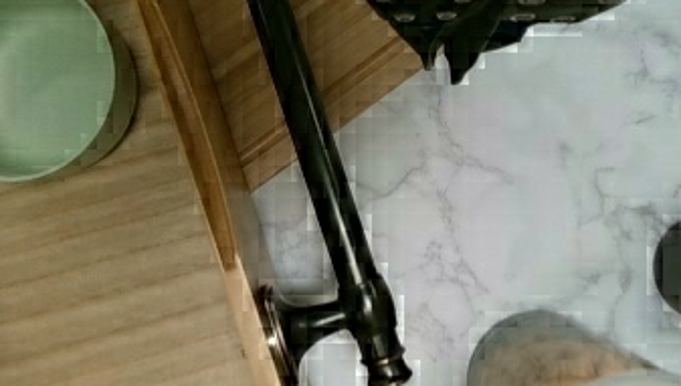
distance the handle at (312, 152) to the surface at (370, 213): 105 mm.
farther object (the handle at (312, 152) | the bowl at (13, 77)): The bowl.
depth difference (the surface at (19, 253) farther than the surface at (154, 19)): 84 mm.
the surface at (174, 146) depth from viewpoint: 385 mm.
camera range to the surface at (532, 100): 412 mm.
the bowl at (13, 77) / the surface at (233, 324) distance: 203 mm.
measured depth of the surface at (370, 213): 414 mm.
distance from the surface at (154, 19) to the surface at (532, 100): 245 mm.
